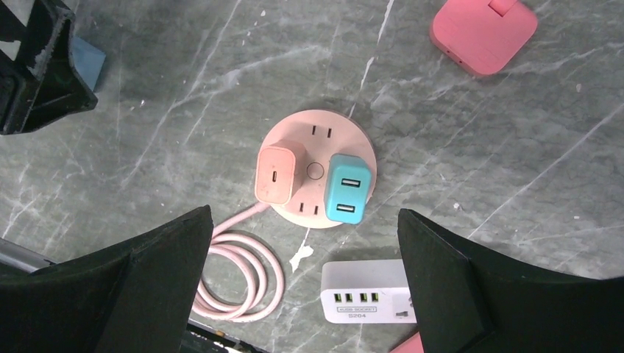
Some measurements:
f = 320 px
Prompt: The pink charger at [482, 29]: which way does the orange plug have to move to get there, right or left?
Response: right

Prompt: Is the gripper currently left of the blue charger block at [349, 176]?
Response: yes

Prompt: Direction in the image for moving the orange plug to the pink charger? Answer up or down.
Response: up

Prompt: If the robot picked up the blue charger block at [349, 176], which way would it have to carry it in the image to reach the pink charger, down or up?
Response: up

